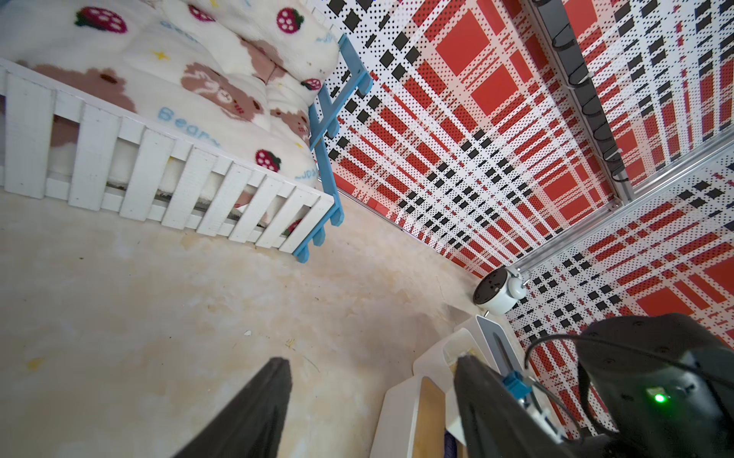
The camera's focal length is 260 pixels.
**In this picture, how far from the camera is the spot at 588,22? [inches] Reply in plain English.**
I'd estimate 17.4 inches.

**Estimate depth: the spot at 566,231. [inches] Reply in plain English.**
The depth is 32.3 inches.

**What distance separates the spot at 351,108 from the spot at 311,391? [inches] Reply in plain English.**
Around 17.7 inches, point to point.

